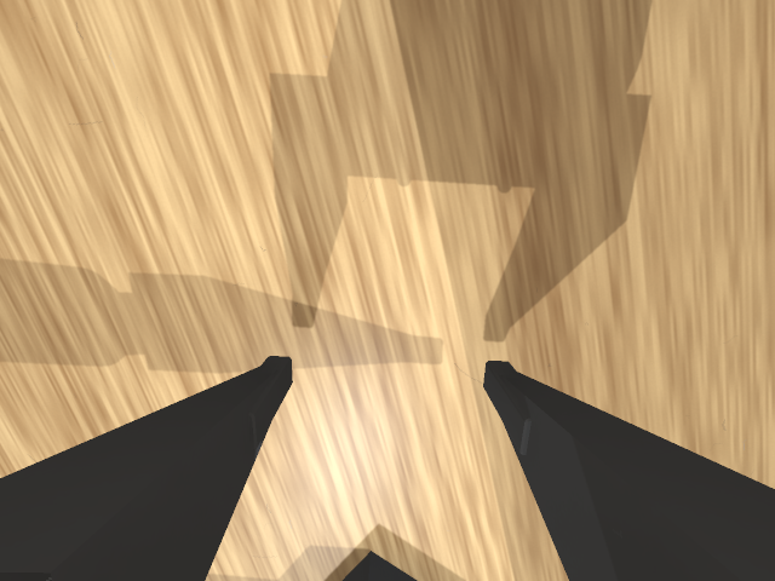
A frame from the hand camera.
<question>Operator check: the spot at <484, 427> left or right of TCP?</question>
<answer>right</answer>
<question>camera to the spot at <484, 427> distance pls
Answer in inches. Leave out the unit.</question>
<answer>5.1</answer>
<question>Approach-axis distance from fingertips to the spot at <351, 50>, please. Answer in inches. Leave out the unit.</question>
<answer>0.8</answer>
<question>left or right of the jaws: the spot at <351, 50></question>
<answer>left</answer>
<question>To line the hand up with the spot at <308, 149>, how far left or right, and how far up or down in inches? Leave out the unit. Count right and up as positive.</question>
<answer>[-1.1, +3.0]</answer>
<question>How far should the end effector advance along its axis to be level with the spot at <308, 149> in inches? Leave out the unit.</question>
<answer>0.8</answer>
